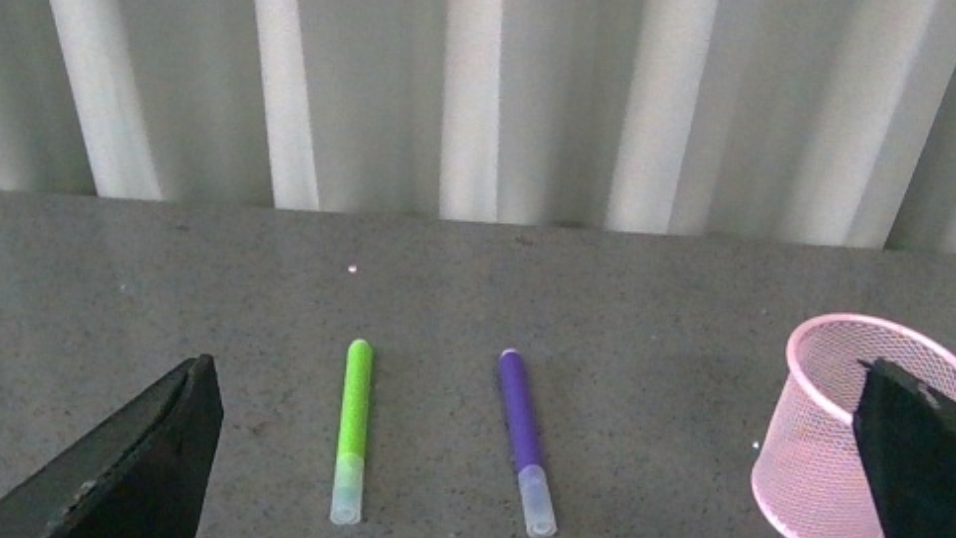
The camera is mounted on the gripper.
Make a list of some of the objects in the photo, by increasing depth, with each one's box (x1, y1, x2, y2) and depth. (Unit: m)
purple marker: [499, 348, 556, 538]; 0.413 m
green marker: [331, 338, 372, 524]; 0.430 m

